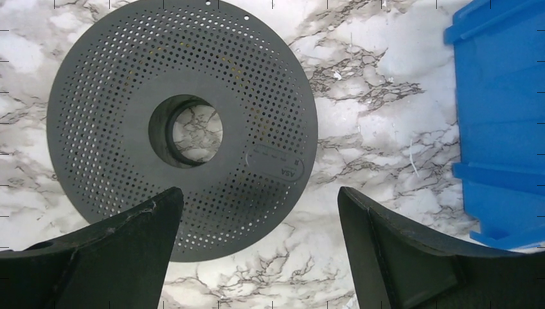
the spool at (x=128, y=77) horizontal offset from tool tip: 10 cm left.
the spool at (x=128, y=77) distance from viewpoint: 20 cm.
